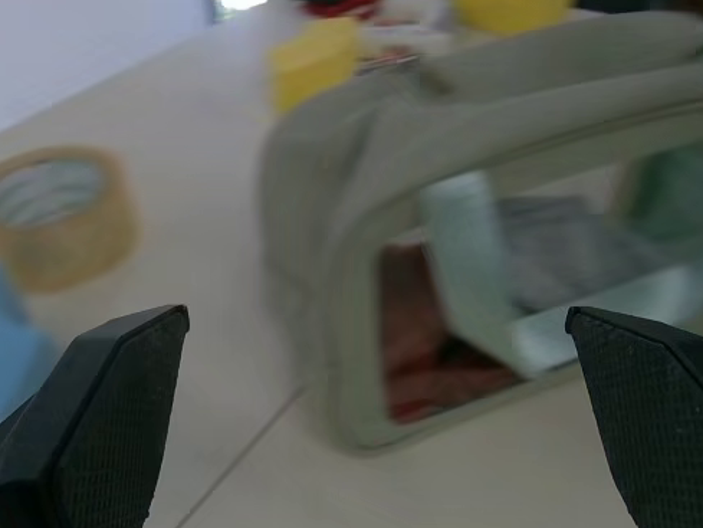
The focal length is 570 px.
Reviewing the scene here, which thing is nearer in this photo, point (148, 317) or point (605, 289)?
point (148, 317)

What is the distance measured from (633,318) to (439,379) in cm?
17.7

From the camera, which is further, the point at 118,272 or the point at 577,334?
the point at 118,272

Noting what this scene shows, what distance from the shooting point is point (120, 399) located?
7.1 centimetres

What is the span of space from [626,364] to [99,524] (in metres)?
0.076

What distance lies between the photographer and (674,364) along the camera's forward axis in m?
0.075

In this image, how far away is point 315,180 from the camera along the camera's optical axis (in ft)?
0.743

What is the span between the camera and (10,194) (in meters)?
0.374

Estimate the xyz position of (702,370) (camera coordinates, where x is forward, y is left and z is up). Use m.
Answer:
(0.072, -0.044, -0.013)

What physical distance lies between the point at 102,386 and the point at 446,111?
17.8 cm

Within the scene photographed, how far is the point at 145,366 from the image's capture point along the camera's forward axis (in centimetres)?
8.0

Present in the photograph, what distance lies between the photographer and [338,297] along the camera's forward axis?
212 millimetres

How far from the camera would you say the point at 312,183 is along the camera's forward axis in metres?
0.228

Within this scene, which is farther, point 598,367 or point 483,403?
point 483,403

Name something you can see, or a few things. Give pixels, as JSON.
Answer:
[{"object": "pouch", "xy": [513, 226]}]

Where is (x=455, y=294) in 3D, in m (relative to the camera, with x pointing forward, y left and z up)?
(0.221, -0.040, -0.012)

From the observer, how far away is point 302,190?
23.3 cm

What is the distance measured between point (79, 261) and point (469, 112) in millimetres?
273
